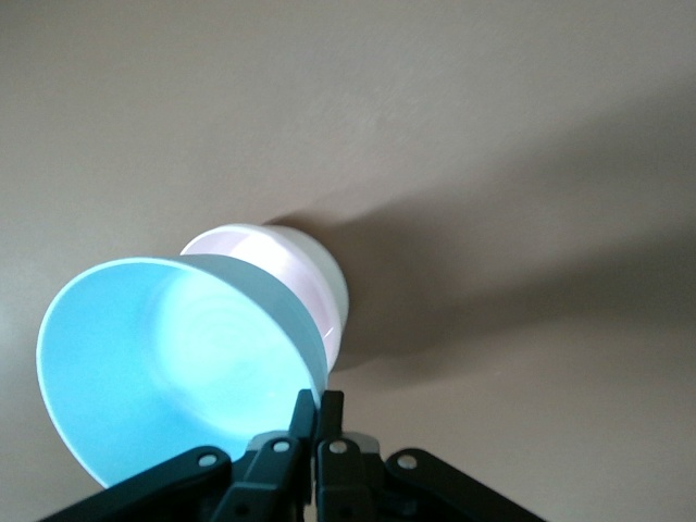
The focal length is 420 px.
Prompt: Now determine: the spot at (355, 170) or the spot at (222, 460), which is farther from the camera?
Response: The spot at (355, 170)

Prompt: Camera distance of the spot at (219, 25) in mm?
Response: 269mm

Prompt: Find the depth of the spot at (471, 193). Give it in mm.
Response: 245mm

Prompt: From the camera's point of view, which is nearer: the spot at (288, 359) or the spot at (42, 214)?
Response: The spot at (288, 359)

Prompt: What's the camera's distance to the spot at (596, 156) in mm?
Response: 218mm

Prompt: how far away is the spot at (355, 170) from the spot at (471, 193)
Give it in mm.
Response: 73mm

